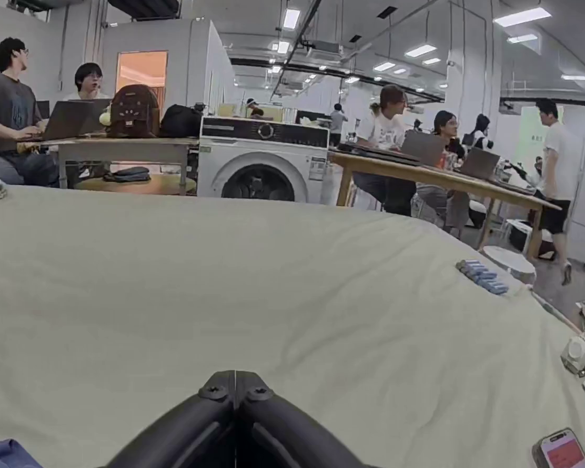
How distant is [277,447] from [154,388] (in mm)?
227

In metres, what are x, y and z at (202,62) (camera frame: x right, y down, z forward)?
(-1.692, -3.532, 5.275)

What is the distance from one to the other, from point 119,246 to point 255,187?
0.95m

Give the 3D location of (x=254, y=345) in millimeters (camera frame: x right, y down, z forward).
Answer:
(-40, 125, 318)

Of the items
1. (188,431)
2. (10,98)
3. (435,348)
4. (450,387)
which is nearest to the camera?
(188,431)

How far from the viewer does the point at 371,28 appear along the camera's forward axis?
22.513 ft

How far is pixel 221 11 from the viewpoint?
5.98m

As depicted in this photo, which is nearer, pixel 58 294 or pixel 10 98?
pixel 58 294

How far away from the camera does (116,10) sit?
173.44 inches

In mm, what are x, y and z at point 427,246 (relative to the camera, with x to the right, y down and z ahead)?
(367, 31, 766)

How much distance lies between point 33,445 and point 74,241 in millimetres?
438

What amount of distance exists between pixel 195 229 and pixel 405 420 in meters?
0.54

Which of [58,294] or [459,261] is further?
[459,261]

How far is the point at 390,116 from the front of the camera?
2.15 meters

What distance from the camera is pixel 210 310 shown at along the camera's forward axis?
0.36 metres

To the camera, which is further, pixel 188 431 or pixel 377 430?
pixel 377 430

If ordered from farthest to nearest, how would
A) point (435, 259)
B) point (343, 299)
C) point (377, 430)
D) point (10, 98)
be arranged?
1. point (10, 98)
2. point (435, 259)
3. point (343, 299)
4. point (377, 430)

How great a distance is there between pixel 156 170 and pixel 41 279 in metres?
1.83

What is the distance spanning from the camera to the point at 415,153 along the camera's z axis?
68.39 inches

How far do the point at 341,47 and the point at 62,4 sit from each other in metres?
6.74

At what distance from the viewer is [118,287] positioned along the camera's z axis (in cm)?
36.6

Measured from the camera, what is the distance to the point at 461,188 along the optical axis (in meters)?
1.44

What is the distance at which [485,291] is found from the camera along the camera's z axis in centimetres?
55.6
